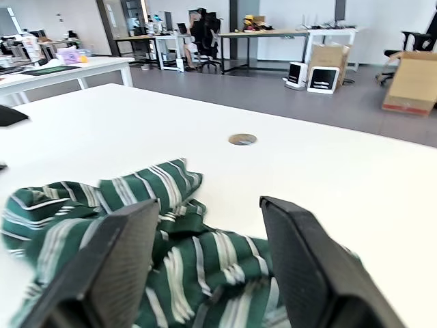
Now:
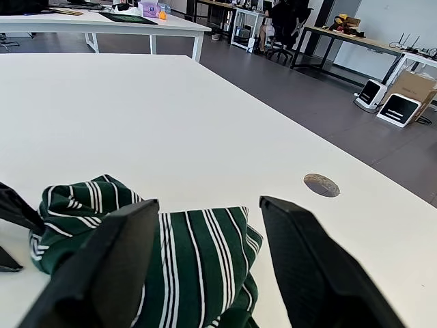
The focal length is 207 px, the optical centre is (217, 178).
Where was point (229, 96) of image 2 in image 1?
[158, 102]
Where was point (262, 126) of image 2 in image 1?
[191, 114]
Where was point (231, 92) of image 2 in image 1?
[160, 99]
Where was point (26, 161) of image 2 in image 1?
out of view
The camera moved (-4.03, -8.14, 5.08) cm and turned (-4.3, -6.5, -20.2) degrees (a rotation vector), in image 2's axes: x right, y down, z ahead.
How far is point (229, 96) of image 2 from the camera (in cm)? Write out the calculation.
Same point in image 1: (158, 102)
Lens distortion: small
Corrected for the turn = (158, 102) rotated by (4.3, 6.5, 20.2) degrees = (213, 74)
Shift in y = 74 − 96 = -22 px
Pixels from centre = 74 − 178 = -104 px
Depth = (focal length × move down − pixels from centre × move ahead) / shift = (207 × (-8.14) − (-104) × 5.08) / (-22) = (-1684.98 − (-528.32)) / (-22) = -1156.66 / (-22) = 52.6 cm
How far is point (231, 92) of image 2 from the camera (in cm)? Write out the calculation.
Same point in image 1: (160, 99)
Lens distortion: small
Corrected for the turn = (160, 99) rotated by (4.3, 6.5, 20.2) degrees = (216, 71)
Shift in y = 71 − 92 = -21 px
Pixels from centre = 71 − 178 = -107 px
Depth = (focal length × move down − pixels from centre × move ahead) / shift = (207 × (-8.14) − (-107) × 5.08) / (-21) = (-1684.98 − (-543.56)) / (-21) = -1141.42 / (-21) = 54.4 cm
